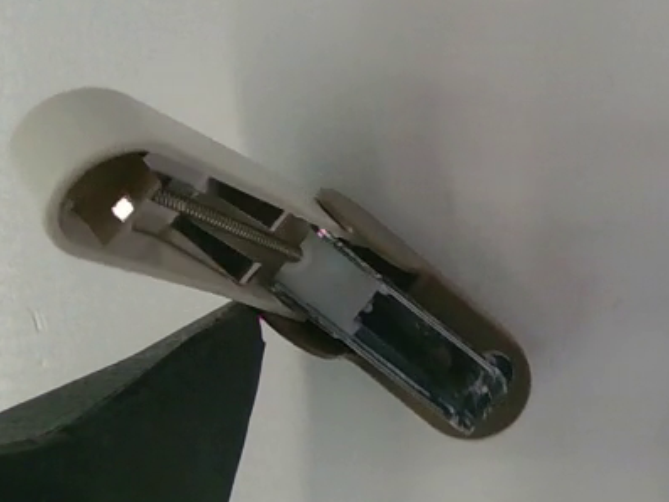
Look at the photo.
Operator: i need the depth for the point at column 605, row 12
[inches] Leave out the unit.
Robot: 6.1
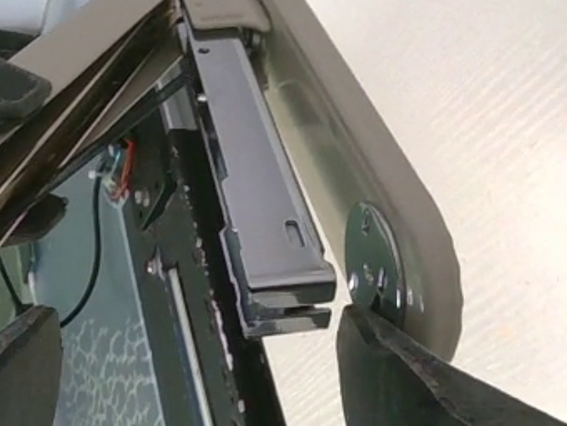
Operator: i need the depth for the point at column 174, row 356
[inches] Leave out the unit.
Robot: 19.8
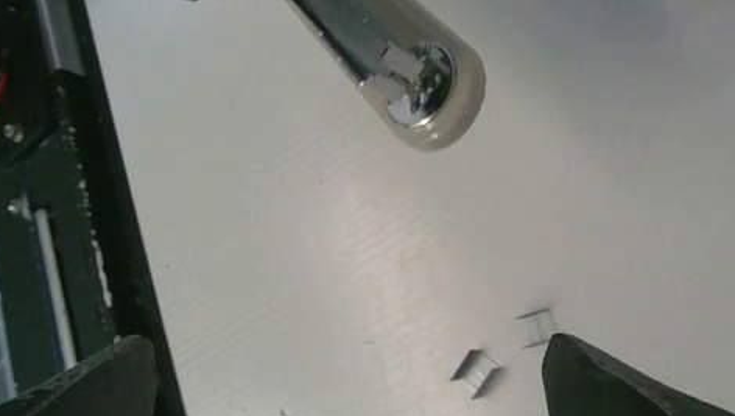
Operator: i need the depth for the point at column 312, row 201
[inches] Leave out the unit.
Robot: 13.4
